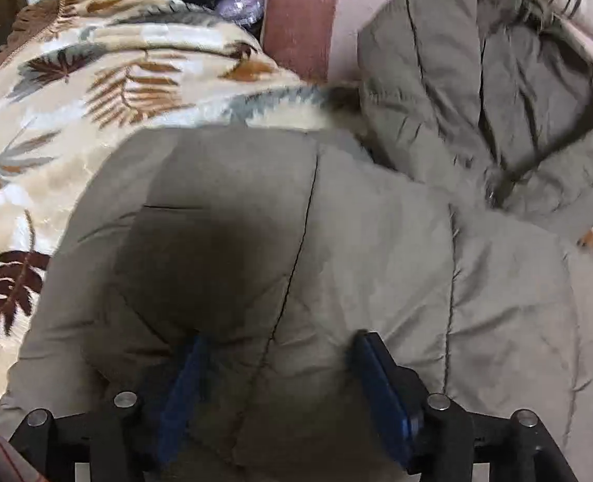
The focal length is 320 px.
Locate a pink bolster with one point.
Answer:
[317,0]

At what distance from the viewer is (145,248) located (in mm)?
119

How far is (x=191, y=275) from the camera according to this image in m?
0.12

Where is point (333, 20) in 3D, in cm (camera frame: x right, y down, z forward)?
(4.6, -25.5, 30.4)

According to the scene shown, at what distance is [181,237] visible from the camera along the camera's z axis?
0.12 metres

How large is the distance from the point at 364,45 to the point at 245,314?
0.673ft

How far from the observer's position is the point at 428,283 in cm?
12.6

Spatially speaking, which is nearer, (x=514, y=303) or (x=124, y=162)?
(x=514, y=303)

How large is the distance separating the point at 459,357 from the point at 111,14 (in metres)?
0.57

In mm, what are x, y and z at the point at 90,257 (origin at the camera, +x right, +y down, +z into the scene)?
(-91, 7, 121)

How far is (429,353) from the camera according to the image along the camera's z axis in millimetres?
113

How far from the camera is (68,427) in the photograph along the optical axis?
5.6cm

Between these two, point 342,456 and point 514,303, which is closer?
point 342,456

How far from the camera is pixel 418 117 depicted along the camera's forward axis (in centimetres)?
19.5

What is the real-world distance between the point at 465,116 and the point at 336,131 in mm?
100

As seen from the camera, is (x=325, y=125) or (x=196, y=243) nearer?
(x=196, y=243)

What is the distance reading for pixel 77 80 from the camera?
0.912 ft

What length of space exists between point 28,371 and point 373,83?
10.39 inches
